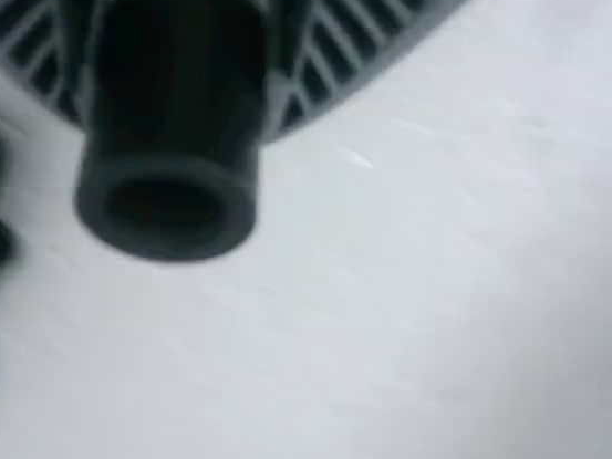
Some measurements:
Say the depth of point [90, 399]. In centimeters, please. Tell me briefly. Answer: From where the picture was taken, point [90, 399] is about 20.7 cm away.
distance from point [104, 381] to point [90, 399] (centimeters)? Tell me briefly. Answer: The segment joining point [104, 381] and point [90, 399] has a length of 0.9 cm.
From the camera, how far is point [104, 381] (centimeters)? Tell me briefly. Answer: Looking through the camera, point [104, 381] is about 21.0 cm away.
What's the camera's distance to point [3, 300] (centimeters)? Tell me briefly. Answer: In camera coordinates, point [3, 300] has a depth of 22.7 cm.
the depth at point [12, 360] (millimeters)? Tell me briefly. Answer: In this image, the depth of point [12, 360] is roughly 216 mm.
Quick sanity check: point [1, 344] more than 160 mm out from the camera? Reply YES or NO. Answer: YES
